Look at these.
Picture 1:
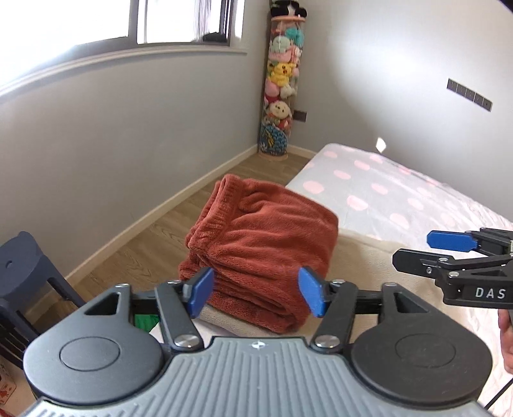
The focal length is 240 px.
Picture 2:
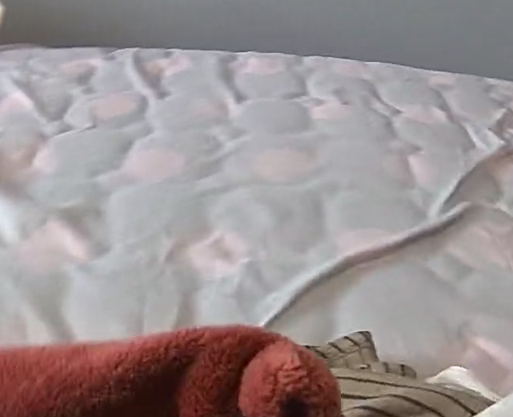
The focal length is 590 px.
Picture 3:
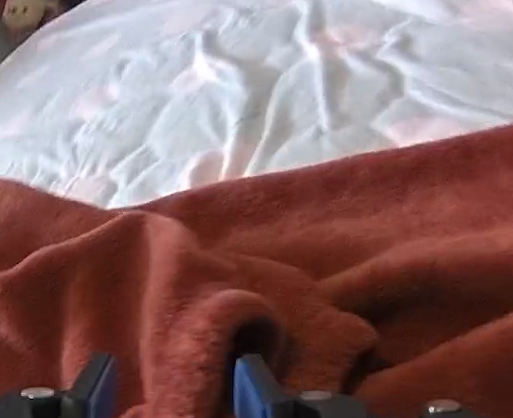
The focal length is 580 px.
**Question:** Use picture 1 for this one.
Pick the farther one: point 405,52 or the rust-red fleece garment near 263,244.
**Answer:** That's point 405,52.

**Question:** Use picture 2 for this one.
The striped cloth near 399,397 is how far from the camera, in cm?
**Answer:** Approximately 29.2 cm.

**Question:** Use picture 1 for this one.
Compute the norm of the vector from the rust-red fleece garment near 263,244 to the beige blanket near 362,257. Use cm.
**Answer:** Approximately 20.9 cm.

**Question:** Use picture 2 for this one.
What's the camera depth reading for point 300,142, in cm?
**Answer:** Roughly 75.7 cm from the viewpoint.

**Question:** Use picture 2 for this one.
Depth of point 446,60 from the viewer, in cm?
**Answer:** About 169.2 cm.

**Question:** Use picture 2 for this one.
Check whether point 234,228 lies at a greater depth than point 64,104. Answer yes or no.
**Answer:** no

